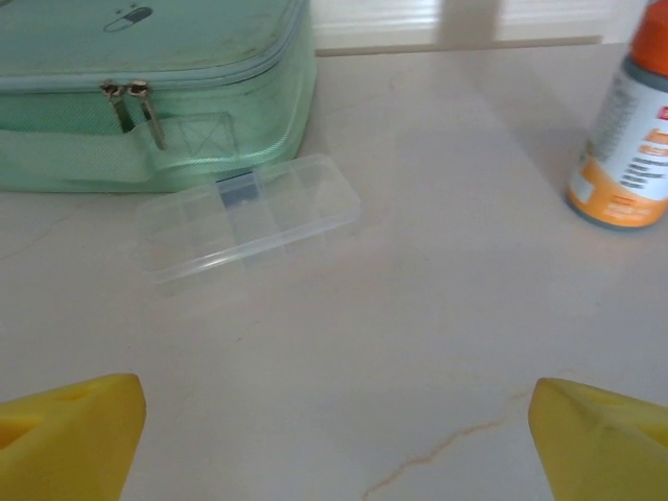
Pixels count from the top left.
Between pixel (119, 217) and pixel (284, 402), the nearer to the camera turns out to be pixel (284, 402).
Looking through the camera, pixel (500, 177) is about 28.0cm away.
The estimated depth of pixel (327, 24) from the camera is 45.8cm.
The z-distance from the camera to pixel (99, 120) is 24.4cm.
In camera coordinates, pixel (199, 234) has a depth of 25.3cm.
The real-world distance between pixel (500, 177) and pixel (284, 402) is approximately 20.5cm.
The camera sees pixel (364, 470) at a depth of 16.1cm.
